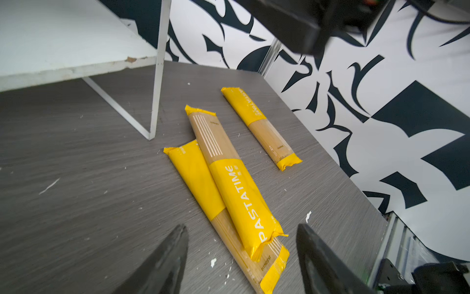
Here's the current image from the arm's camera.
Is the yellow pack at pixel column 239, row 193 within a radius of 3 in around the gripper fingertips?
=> No
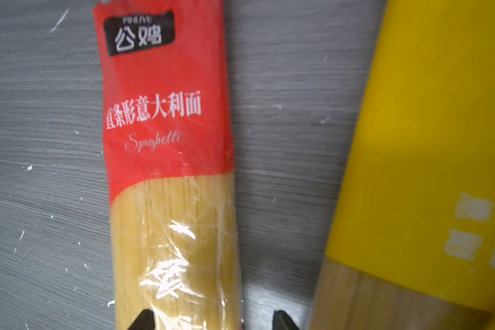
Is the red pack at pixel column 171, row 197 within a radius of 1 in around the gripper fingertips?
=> No
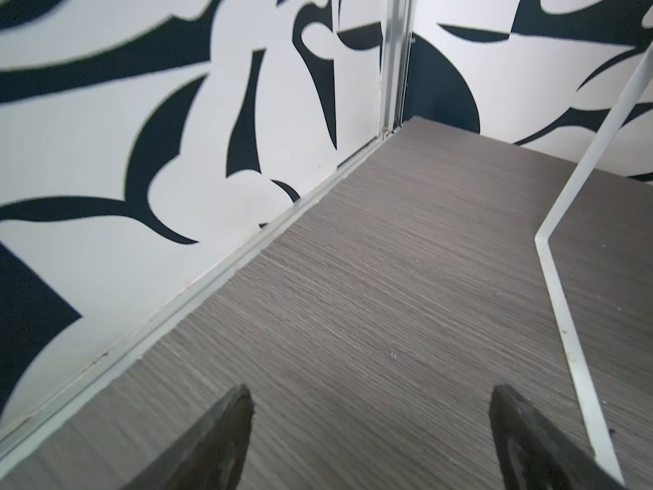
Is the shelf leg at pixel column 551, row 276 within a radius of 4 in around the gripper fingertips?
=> No
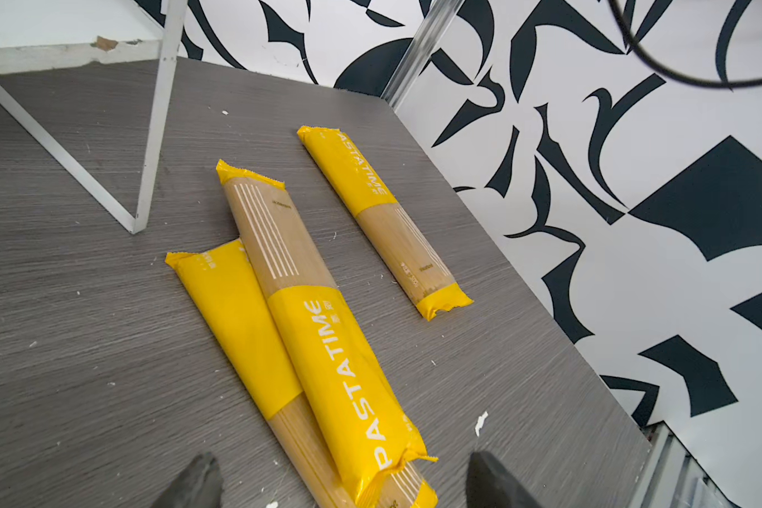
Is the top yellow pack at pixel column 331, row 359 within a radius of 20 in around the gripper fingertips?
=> Yes
